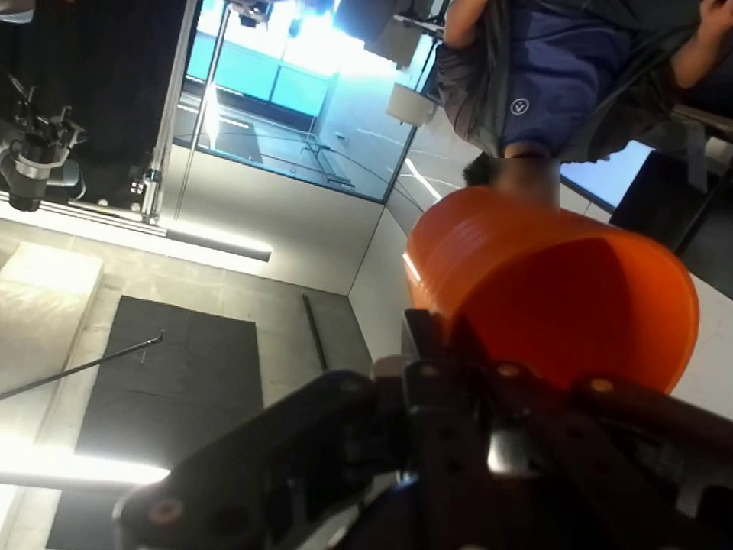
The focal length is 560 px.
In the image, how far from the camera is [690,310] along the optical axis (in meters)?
0.170

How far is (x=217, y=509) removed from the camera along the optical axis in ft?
0.277

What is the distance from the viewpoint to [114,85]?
87.34 inches

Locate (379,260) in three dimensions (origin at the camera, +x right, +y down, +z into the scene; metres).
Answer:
(0.116, -0.145, 5.473)

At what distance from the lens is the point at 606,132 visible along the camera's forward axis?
160.2cm

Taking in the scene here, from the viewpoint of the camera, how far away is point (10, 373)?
3196 mm

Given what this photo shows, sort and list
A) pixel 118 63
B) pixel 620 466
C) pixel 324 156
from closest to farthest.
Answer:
1. pixel 620 466
2. pixel 118 63
3. pixel 324 156

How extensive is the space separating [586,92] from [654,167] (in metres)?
1.076

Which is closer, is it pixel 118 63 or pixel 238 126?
pixel 118 63

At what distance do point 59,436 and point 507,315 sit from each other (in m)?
3.457

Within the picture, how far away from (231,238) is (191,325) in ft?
3.499

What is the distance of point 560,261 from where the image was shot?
0.212m

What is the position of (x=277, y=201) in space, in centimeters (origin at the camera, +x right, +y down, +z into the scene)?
(-82.0, -67.6, 510.0)

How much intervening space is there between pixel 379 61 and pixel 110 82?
10.382 feet

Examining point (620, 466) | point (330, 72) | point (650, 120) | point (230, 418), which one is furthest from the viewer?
point (330, 72)

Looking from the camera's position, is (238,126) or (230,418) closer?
(230,418)

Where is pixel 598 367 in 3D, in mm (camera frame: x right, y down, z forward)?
(80, 32, 199)

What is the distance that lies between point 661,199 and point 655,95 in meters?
0.948

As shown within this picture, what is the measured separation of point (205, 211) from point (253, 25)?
1.585 metres

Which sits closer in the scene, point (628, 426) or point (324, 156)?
point (628, 426)

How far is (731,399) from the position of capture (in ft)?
7.965

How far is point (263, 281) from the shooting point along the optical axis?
17.682 ft

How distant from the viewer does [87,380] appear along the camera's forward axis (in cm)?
345.0
